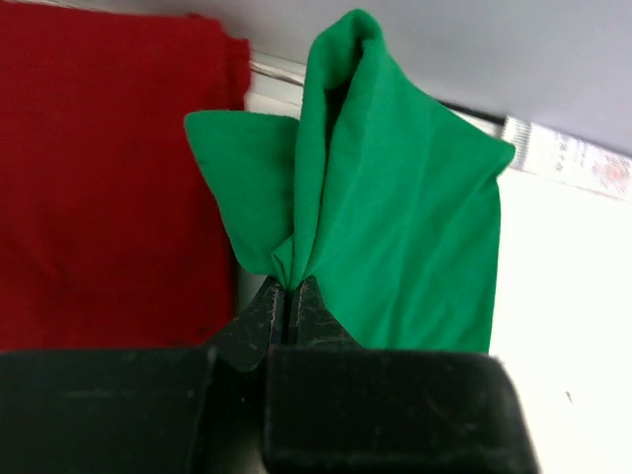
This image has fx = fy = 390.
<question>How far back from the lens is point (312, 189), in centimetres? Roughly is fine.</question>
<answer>14 cm</answer>
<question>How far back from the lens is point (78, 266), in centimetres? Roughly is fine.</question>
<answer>21 cm</answer>
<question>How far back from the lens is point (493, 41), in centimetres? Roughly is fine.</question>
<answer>24 cm</answer>
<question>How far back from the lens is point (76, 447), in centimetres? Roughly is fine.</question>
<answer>3 cm</answer>
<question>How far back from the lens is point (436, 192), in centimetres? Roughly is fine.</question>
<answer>24 cm</answer>
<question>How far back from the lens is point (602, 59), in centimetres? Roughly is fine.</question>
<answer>23 cm</answer>
